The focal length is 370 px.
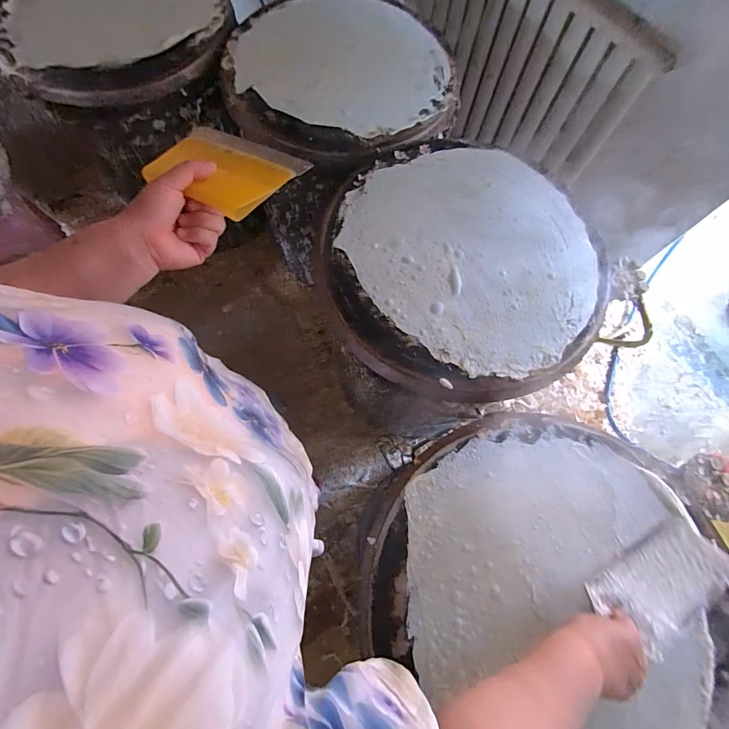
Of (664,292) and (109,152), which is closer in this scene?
(109,152)

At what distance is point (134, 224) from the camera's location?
1.167 feet

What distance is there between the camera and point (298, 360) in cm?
144.1

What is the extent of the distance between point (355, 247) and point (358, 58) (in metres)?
0.505

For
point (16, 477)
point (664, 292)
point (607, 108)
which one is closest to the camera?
point (16, 477)

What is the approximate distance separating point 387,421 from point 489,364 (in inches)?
27.49

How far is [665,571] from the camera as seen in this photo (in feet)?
1.781

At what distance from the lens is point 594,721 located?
55.6 centimetres

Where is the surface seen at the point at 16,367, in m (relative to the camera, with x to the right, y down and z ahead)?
(-0.174, 0.001, 0.185)

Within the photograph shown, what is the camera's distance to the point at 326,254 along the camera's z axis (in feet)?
2.448

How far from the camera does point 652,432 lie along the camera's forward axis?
1302 mm

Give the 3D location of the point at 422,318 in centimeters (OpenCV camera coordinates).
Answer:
(10.7, -8.5, 68.4)

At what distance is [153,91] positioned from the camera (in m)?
0.922

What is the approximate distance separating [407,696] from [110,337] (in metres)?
0.354

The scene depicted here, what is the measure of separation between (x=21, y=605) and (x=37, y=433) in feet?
0.246

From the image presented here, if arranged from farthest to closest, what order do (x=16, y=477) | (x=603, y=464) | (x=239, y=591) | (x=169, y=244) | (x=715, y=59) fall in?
(x=715, y=59) → (x=603, y=464) → (x=169, y=244) → (x=239, y=591) → (x=16, y=477)

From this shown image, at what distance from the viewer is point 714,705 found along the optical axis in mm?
513

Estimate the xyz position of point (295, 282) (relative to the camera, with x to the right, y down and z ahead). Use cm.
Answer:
(-27.0, -31.8, 144.0)

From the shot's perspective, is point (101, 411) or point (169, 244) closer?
point (101, 411)

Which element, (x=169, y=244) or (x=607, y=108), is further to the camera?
(x=607, y=108)

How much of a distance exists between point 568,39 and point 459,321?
2.947ft

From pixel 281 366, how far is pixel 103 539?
1.304 metres

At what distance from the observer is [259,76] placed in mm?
877
